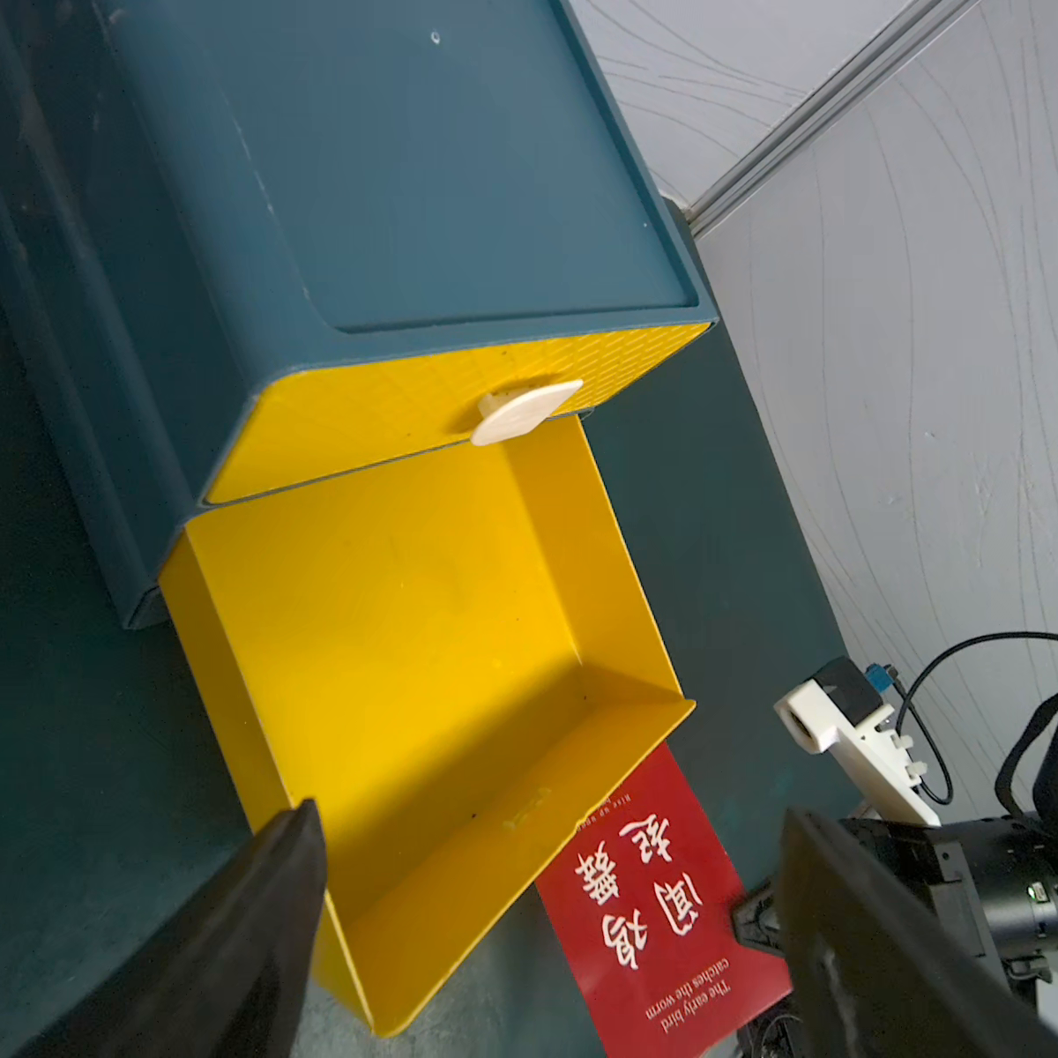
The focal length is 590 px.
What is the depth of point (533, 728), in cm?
30.2
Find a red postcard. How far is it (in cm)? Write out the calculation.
Position in the image: (642, 890)
Edges: (568, 958), (735, 872)
Apparent span = √((735 - 568)² + (958 - 872)²) = 188 px
Real span ≈ 9.4 cm
Depth = focal length × real span / apparent span = 590 × 9.4 / 188 = 29.5 cm
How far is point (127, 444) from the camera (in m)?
0.181
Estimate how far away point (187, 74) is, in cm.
11.9
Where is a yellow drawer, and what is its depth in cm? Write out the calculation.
Position in the image: (418, 629)
Edges: (240, 796), (657, 630)
Apparent span = √((657 - 240)² + (796 - 630)²) = 449 px
Real span ≈ 19.2 cm
Depth = focal length × real span / apparent span = 590 × 19.2 / 449 = 25.2 cm
